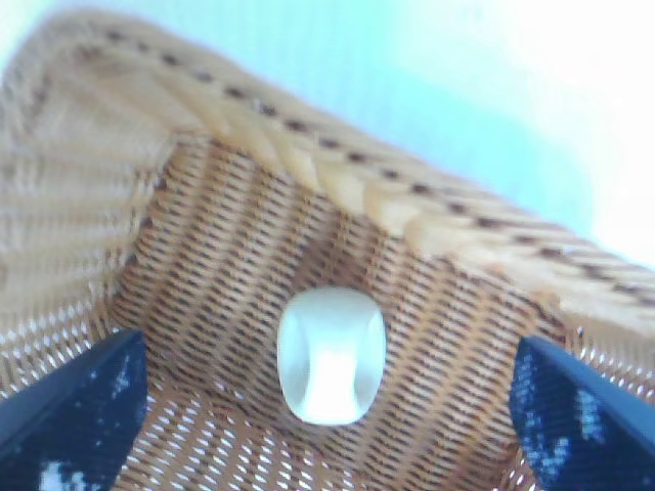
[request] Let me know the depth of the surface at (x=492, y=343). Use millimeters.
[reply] about 252 millimetres
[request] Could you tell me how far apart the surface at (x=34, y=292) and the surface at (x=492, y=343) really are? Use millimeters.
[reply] about 209 millimetres
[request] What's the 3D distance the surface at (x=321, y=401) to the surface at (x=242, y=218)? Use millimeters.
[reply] about 95 millimetres
